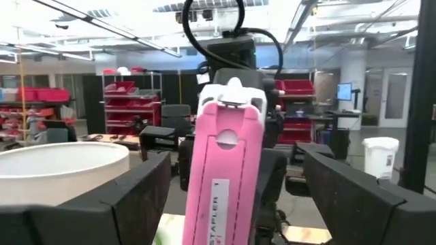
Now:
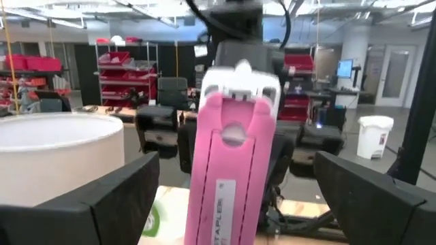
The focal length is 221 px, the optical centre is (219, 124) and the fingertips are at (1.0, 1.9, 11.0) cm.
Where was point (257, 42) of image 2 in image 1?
[250, 68]
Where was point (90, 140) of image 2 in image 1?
[97, 168]
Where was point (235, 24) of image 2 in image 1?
[230, 55]
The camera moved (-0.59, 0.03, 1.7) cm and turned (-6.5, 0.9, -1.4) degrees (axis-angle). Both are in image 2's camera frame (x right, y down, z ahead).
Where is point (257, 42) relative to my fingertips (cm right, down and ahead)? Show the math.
In image 1: (250, 68)
Lens distortion: small
Corrected for the turn = (250, 68) rotated by (6.5, -0.9, 1.4) degrees = (249, 41)
Shift in x = 249 - 257 = -8 px, too small to triangulate
Depth by eye ≈ 22.0 cm
Right of the camera = (x - centre x) · depth / focal length = (257 - 219) · 22.0 / 221 = 3.8 cm
Down from the camera = (y - centre y) · depth / focal length = (42 - 124) · 22.0 / 221 = -8.2 cm
From the fingertips = (right, down, depth) - fingertips = (3.8, -8.2, 22.0) - (1.0, 1.9, 11.0) = (2.8, -10.1, 11.0) cm
Is that point where the fingertips would close? no
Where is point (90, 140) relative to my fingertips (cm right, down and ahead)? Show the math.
In image 1: (97, 168)
Lens distortion: small
Corrected for the turn = (97, 168) rotated by (6.5, -0.9, 1.4) degrees = (94, 140)
Shift in x = 94 - 90 = 4 px, too small to triangulate
Depth by eye ≈ 21.5 cm
Right of the camera ≈ -12.7 cm
Down from the camera ≈ 1.6 cm
From the fingertips = (right, down, depth) - fingertips = (-12.7, 1.6, 21.5) - (1.0, 1.9, 11.0) = (-13.7, -0.3, 10.5) cm
Is that point where the fingertips would close? no
